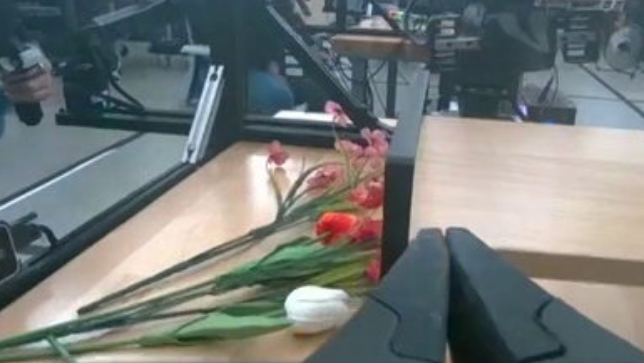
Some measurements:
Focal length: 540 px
the point at (549, 221) vs the flowers at pixel (306, 268) farther: the flowers at pixel (306, 268)
the point at (477, 146) vs the point at (34, 206) farther: the point at (34, 206)
the point at (576, 250) vs the point at (171, 303) farther: the point at (171, 303)
the point at (201, 121) vs the point at (256, 310) farther: the point at (201, 121)
straight-line distance the flowers at pixel (306, 268) to the point at (34, 206): 94 inches
range the point at (201, 121) to the point at (256, 310): 16 inches
spatial distance the point at (549, 221) to the point at (171, 303): 12 inches
the point at (576, 250)–the point at (477, 146) distance: 5 inches
